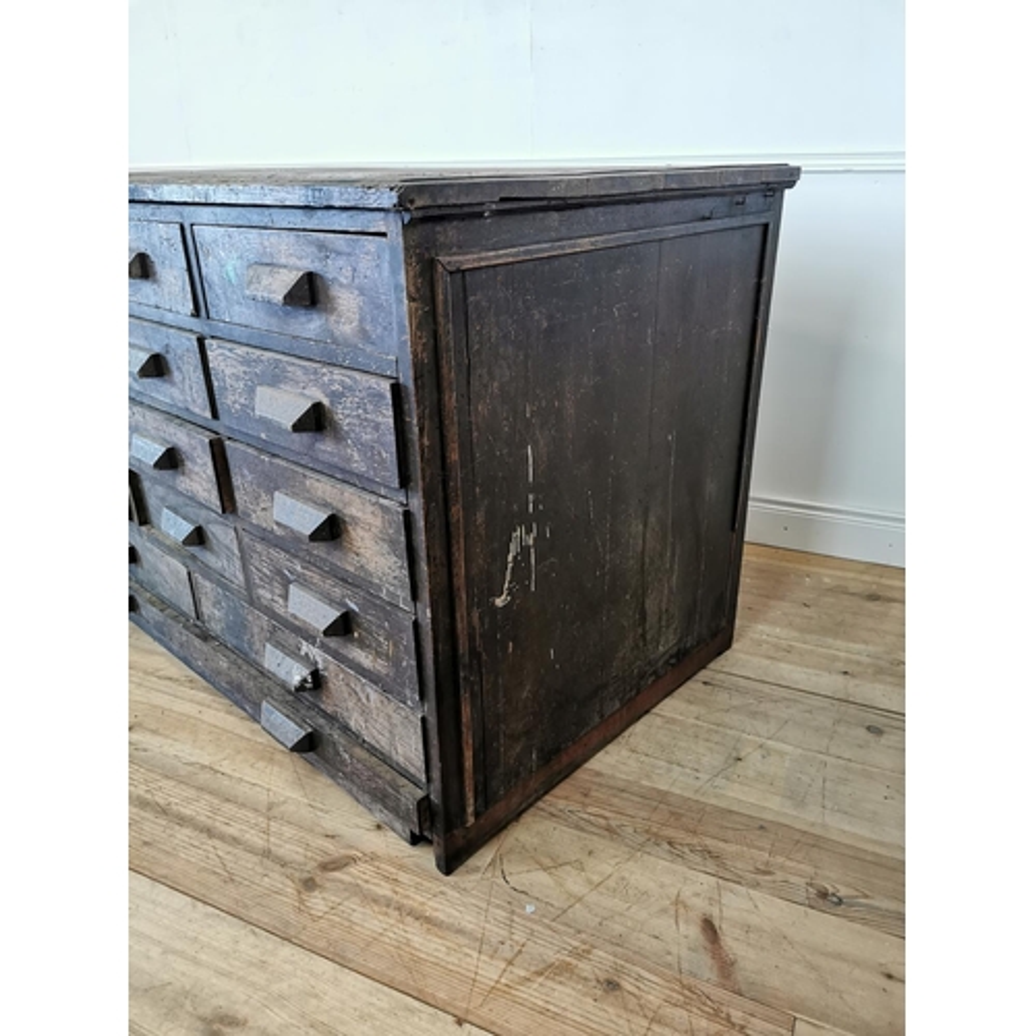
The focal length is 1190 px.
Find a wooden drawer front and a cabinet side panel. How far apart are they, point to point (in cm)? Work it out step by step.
Wooden drawer front: pixel (289, 720), depth ≈ 168.8 cm
Cabinet side panel: pixel (597, 477), depth ≈ 156.8 cm
Difference in the image plane ≈ 54.8 cm
Depth difference = 168.8 - 156.8 = 12.0 cm
Distance = √(difference in the image plane² + depth difference²) = √(54.8² + 12.0²) = 56.1 cm
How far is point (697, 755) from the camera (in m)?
1.727
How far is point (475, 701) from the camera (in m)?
1.489
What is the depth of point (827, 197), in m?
2.095
